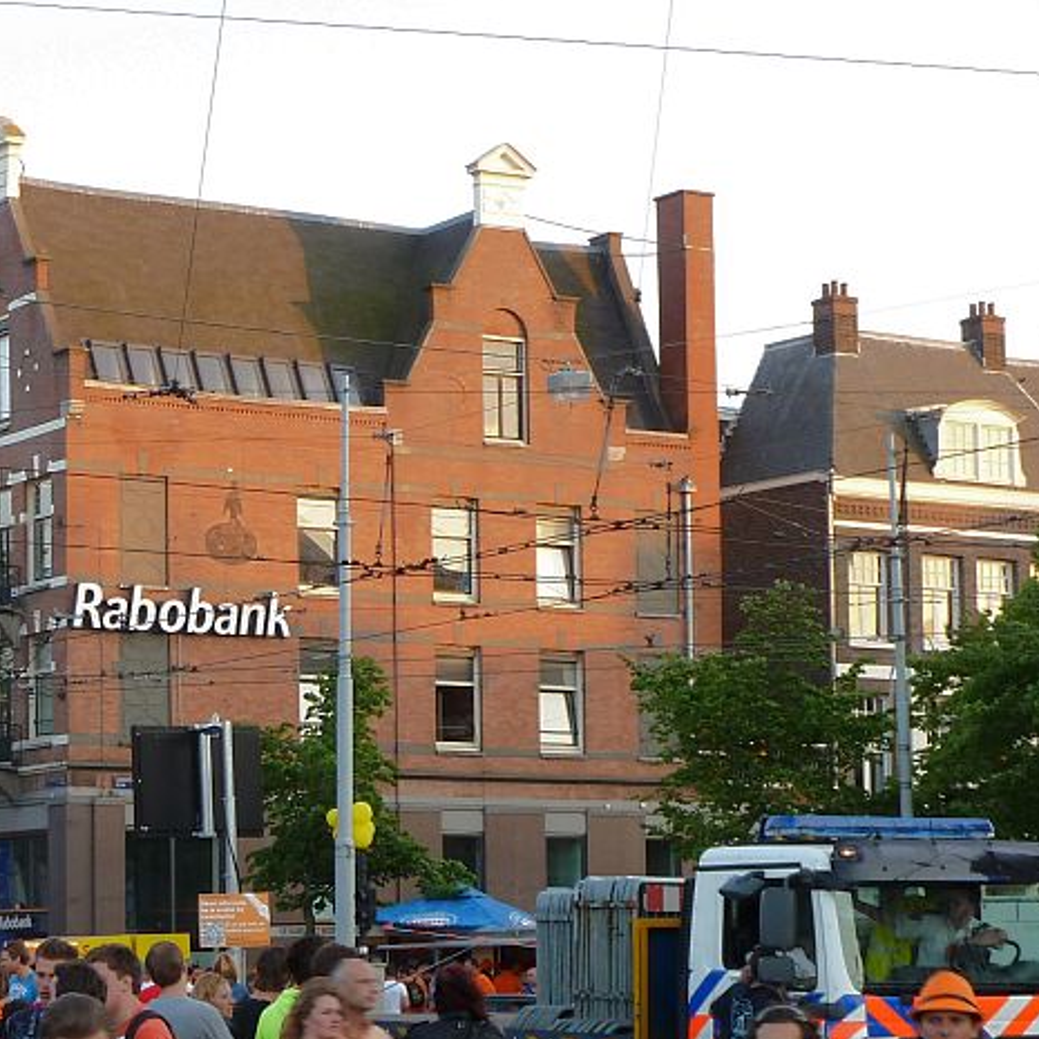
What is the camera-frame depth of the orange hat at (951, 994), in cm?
980.0
